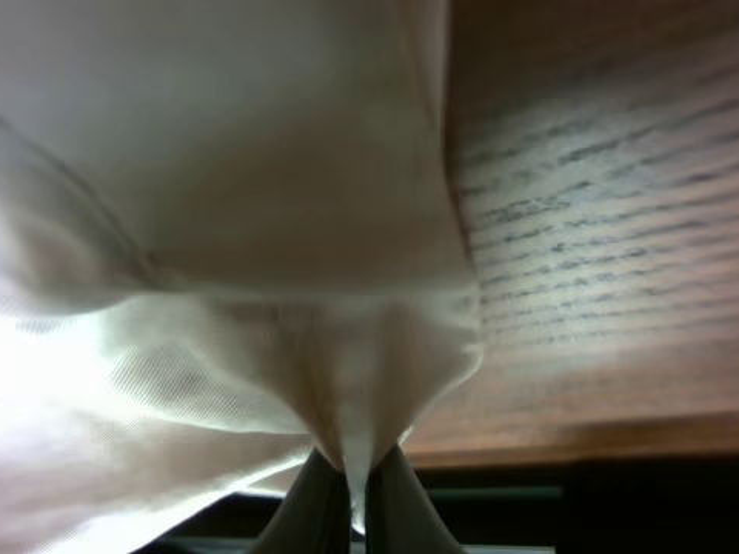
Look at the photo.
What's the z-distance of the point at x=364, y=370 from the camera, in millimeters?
92 mm.
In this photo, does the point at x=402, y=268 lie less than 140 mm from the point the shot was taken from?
Yes.
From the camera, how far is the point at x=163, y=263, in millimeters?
75 mm.
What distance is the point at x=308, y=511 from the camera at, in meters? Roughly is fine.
0.06 m.
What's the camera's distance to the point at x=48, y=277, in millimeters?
79 mm.
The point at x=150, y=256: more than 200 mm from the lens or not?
No.
